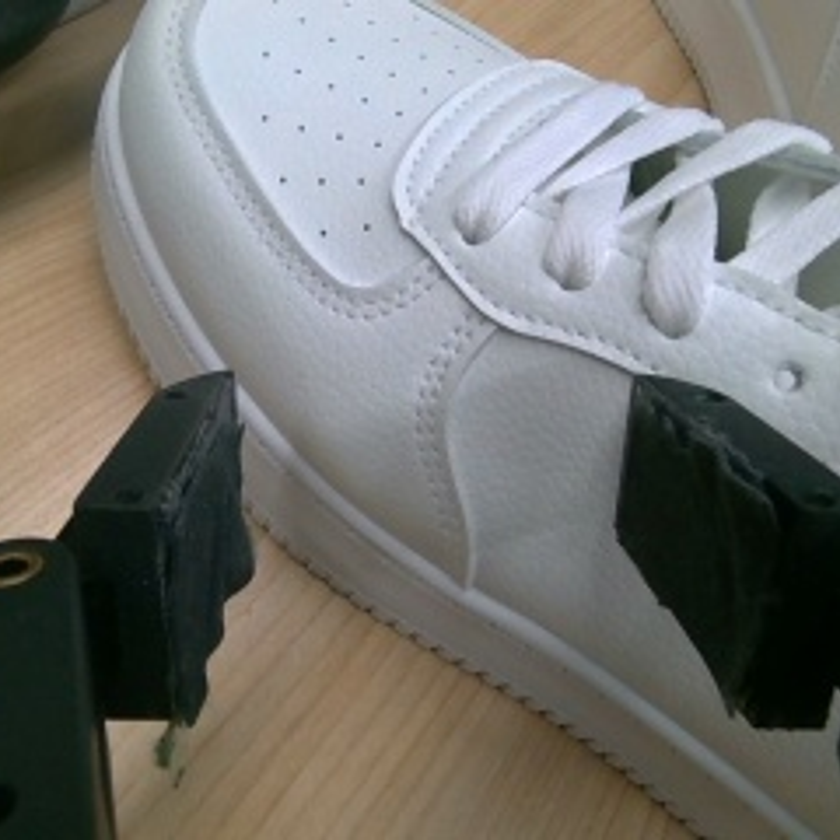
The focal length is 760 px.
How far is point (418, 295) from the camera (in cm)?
12.1
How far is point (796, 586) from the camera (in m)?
0.069
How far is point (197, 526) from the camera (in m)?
0.078
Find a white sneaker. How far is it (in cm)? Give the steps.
Position in the image: (379, 250)
Edge pixels: (521, 695), (660, 109)
Size in the image = sqrt((660 - 521)**2 + (695 - 109)**2) = 602 px
Actual size ~ 10.6 cm
Distance from the camera = focal length * actual size / size in the image = 760 * 10.6 / 602 = 13.4 cm
